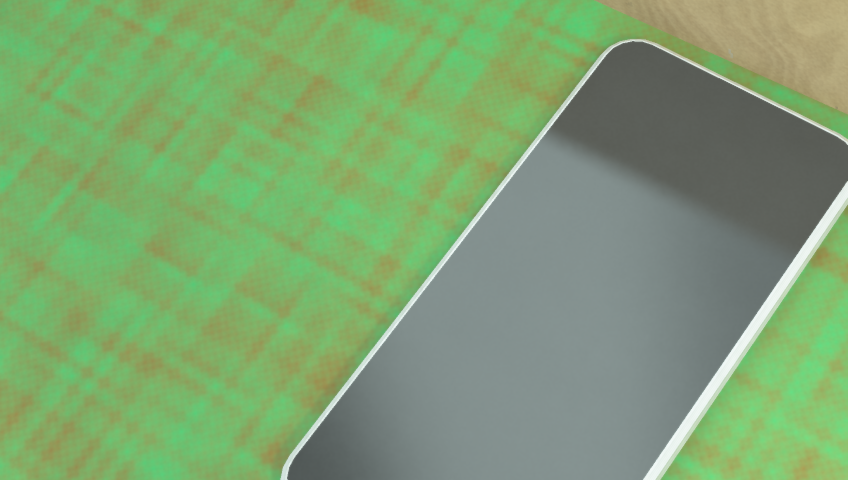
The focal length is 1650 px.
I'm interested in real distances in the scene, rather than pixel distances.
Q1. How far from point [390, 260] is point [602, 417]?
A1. It's about 7.3 centimeters.

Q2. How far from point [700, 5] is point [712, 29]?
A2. It's about 0.9 centimeters.

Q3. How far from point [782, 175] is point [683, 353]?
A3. It's about 5.6 centimeters.

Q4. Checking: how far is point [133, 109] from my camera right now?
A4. It's 46.3 centimeters away.

